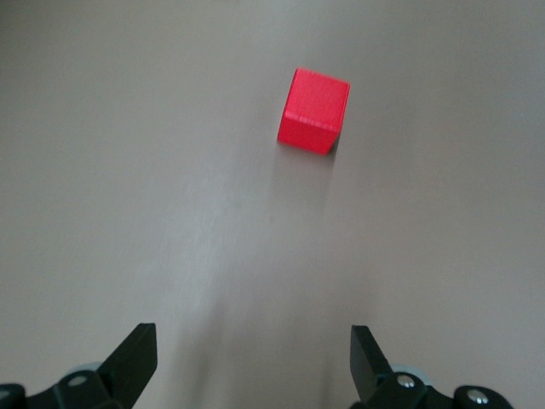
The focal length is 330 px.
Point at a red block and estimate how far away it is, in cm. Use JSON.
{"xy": [311, 123], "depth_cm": 27.0}
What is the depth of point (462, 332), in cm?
28.2
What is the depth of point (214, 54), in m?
0.329
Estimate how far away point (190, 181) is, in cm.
29.1
